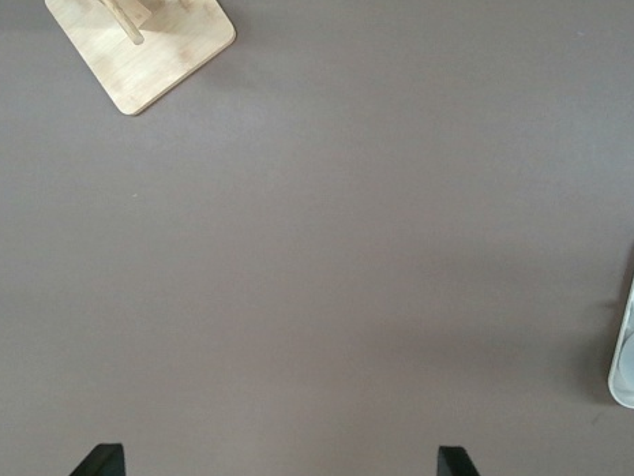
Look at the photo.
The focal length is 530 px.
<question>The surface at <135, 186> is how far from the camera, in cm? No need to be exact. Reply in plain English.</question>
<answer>Estimated at 63 centimetres.</answer>
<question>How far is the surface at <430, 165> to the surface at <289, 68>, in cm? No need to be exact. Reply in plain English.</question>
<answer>They're about 19 centimetres apart.</answer>
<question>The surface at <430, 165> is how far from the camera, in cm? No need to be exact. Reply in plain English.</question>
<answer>Roughly 62 centimetres.</answer>
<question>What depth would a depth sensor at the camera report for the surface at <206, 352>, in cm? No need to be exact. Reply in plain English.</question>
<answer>About 65 centimetres.</answer>
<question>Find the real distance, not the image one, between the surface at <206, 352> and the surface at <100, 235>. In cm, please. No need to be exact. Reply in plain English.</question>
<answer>Best guess: 19 centimetres.</answer>
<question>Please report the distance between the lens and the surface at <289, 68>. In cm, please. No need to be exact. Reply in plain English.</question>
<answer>Approximately 61 centimetres.</answer>
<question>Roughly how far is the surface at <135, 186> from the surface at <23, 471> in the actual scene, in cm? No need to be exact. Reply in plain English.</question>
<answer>42 centimetres</answer>
